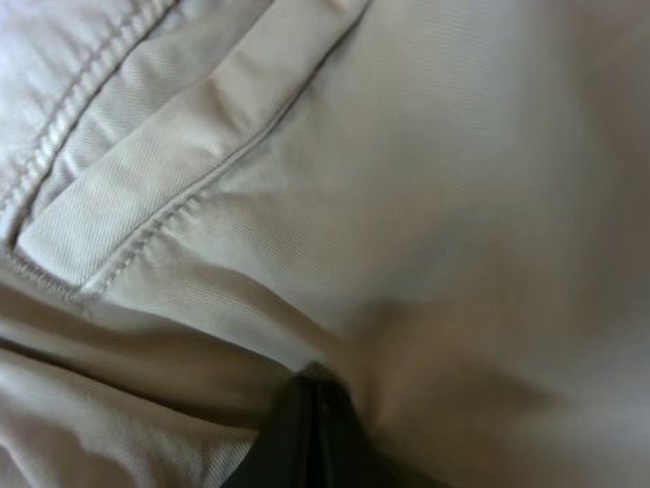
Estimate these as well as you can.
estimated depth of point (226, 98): 101 mm
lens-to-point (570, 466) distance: 98 mm
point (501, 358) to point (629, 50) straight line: 69 mm
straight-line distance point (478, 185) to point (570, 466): 66 mm
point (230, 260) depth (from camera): 102 mm
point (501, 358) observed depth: 97 mm
